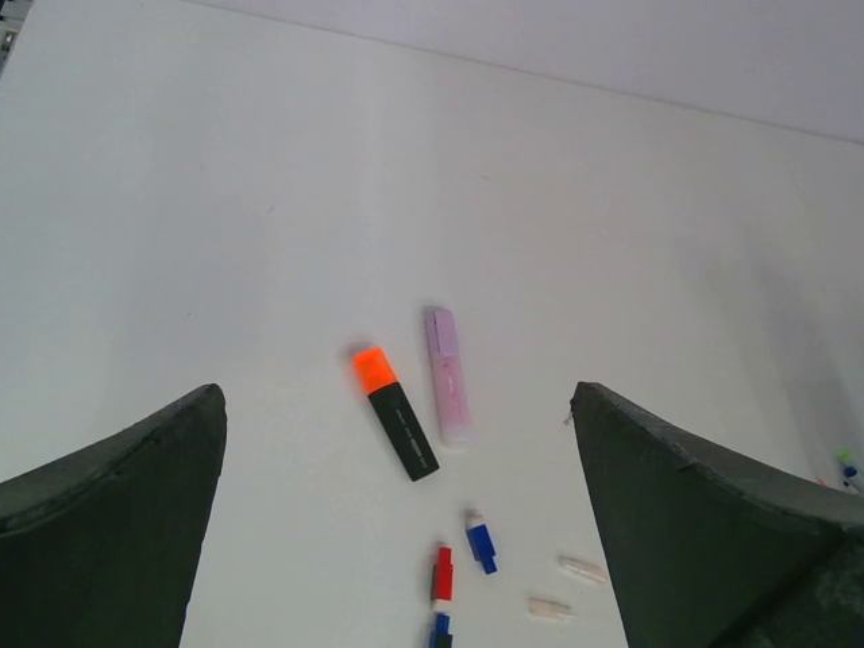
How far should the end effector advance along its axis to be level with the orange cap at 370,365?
18.1 centimetres
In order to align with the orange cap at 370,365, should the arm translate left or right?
left
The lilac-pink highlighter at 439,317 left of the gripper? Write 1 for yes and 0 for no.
0
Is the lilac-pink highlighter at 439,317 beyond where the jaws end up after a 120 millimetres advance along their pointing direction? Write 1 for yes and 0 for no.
1
